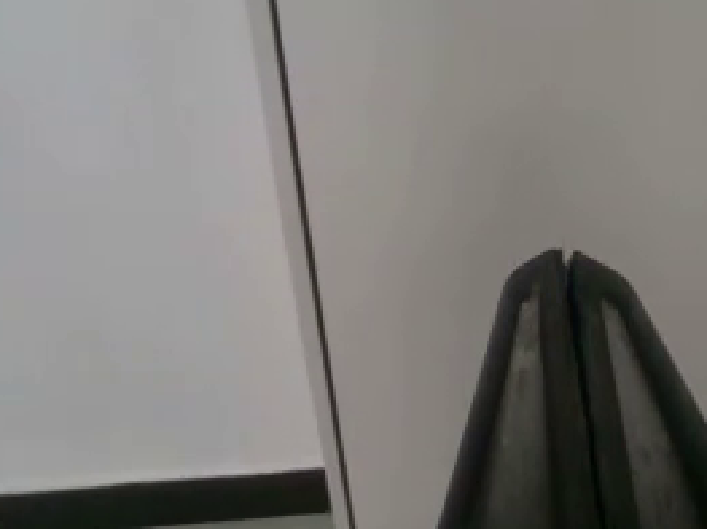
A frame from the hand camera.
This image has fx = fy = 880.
Find the distance between the surface at 157,479 and the camera. 1048 millimetres
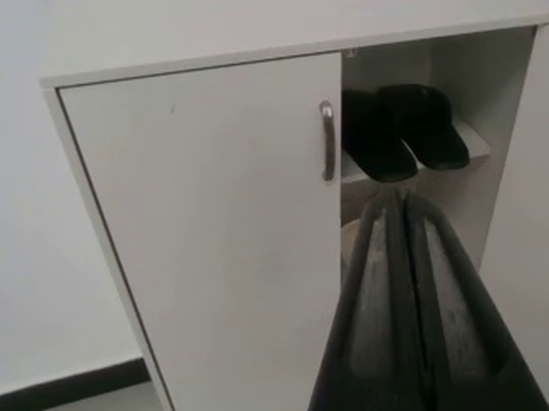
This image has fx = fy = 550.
Find the distance between the surface at 200,245 and the camera. 679 millimetres
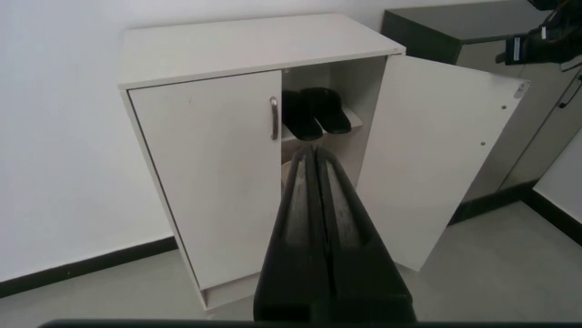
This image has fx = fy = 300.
Find the distance between the surface at 122,80 and the camera. 462 millimetres
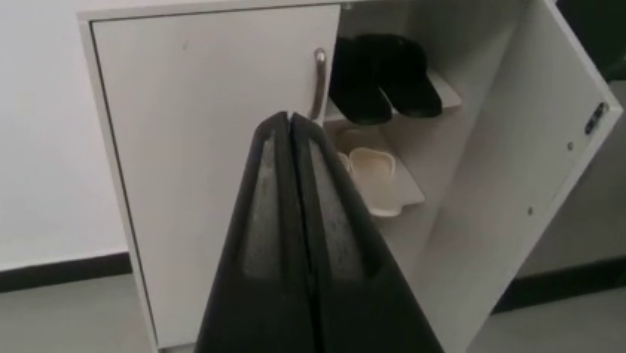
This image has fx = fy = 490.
Find the distance between the surface at 46,90 and the camera. 786 millimetres
